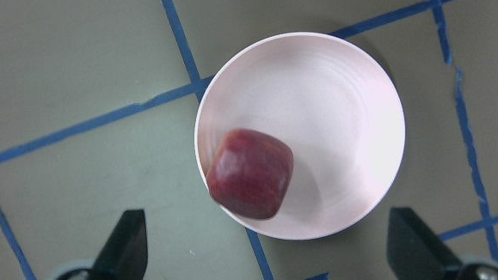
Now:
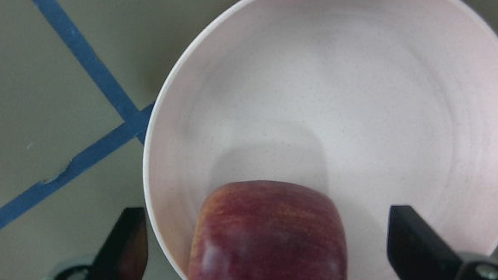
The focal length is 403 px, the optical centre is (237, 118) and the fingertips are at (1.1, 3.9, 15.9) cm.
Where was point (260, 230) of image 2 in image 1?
[252, 148]
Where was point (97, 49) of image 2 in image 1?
[188, 40]
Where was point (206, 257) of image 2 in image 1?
[223, 156]
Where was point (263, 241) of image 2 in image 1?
[253, 153]
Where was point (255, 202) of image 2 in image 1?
[253, 136]
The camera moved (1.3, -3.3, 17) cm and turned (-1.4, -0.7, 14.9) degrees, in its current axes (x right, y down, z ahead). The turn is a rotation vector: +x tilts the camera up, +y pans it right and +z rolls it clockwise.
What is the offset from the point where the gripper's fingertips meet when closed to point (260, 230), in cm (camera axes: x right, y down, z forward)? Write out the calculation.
Match in image 1: (252, 148)
Lens distortion: small
Corrected for the turn = (252, 148) rotated by (1.4, 0.7, -14.9) degrees = (263, 133)
Shift in y = 133 - 230 = -97 px
Pixels from centre = 133 - 118 = 15 px
Depth = (focal length * move down - pixels from centre * move ahead) / shift = (403 * (-3.3) - 15 * 17) / (-97) = (-1329.9 - 255) / (-97) = -1584.9 / (-97) = 16.3 cm
Right of the camera = (x - centre x) * depth / focal length = (260 - 237) * 16.3 / 403 = 0.9 cm
Down from the camera = (y - centre y) * depth / focal length = (230 - 118) * 16.3 / 403 = 4.5 cm
From the fingertips = (right, down, depth) - fingertips = (0.9, 4.5, 16.3) - (1.1, 3.9, 15.9) = (-0.2, 0.6, 0.4) cm
Is that point where the fingertips would close? yes
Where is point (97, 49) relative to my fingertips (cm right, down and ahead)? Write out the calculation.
Match in image 1: (188, 40)
Lens distortion: small
Corrected for the turn = (188, 40) rotated by (1.4, 0.7, -14.9) degrees = (173, 45)
Shift in x = 173 - 97 = 76 px
Pixels from centre = 173 - 237 = -64 px
Depth = (focal length * move right - pixels from centre * move ahead) / shift = (403 * 1.3 - (-64) * 17) / 76 = (523.9 - (-1088)) / 76 = 1611.9 / 76 = 21.2 cm
Right of the camera = (x - centre x) * depth / focal length = (97 - 237) * 21.2 / 403 = -7.4 cm
Down from the camera = (y - centre y) * depth / focal length = (49 - 118) * 21.2 / 403 = -3.6 cm
From the fingertips = (right, down, depth) - fingertips = (-7.4, -3.6, 21.2) - (1.1, 3.9, 15.9) = (-8.5, -7.5, 5.3) cm
Is that point where the fingertips would close? no
